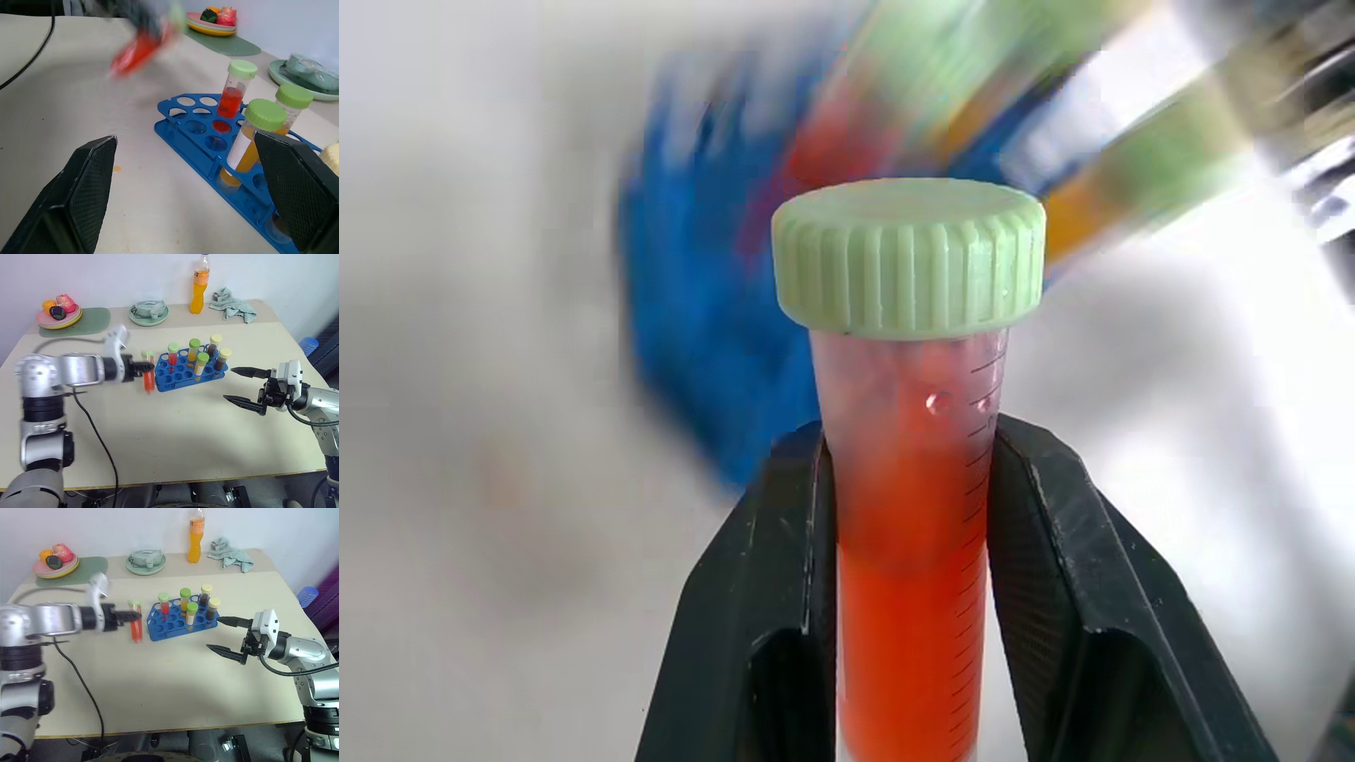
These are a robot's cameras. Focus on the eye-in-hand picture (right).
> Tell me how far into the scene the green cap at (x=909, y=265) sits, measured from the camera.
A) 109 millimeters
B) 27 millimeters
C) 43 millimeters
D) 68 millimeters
D)
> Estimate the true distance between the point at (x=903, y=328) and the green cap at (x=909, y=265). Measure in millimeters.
7 millimeters.
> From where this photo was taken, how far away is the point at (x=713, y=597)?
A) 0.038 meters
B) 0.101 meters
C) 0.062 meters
C)
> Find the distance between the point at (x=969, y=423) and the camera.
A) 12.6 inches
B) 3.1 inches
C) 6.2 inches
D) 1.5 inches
B)
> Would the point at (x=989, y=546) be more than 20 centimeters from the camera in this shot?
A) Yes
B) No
B)
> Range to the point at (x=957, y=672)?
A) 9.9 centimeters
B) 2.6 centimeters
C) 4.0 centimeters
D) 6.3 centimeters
A)
